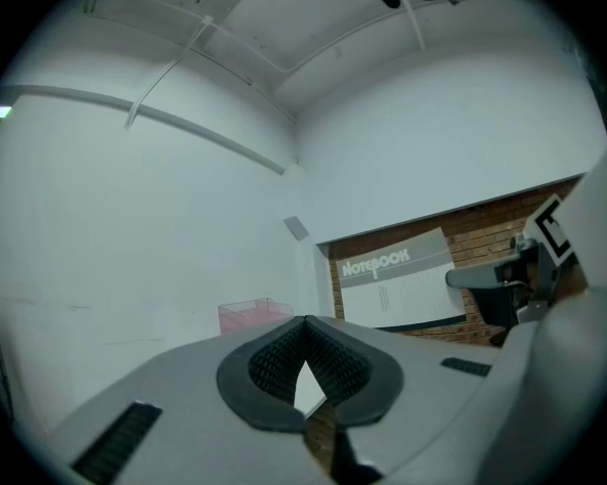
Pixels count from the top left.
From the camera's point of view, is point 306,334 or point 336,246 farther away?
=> point 336,246
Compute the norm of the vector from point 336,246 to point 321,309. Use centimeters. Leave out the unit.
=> 52.9
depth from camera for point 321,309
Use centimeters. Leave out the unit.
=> 111.7
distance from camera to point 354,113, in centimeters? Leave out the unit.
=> 110.7
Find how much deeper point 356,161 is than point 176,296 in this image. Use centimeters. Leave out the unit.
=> 48.8
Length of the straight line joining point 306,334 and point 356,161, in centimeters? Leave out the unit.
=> 124.7
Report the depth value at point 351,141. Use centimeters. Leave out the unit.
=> 110.2
